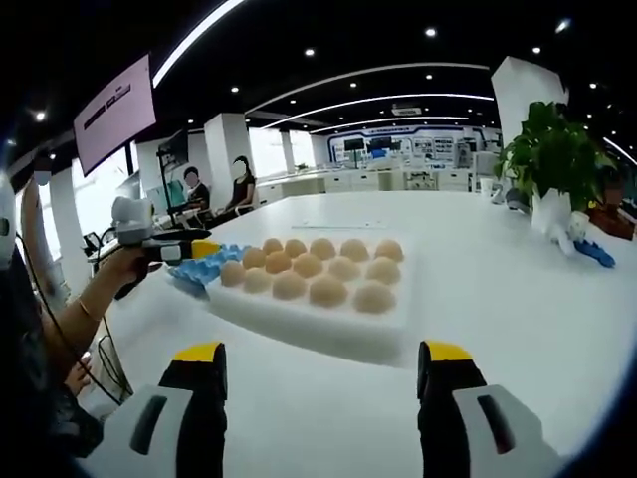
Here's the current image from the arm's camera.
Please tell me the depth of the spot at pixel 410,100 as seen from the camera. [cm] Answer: roughly 460.6 cm
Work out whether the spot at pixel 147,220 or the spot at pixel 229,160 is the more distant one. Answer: the spot at pixel 229,160
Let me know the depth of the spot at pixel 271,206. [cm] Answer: roughly 112.1 cm
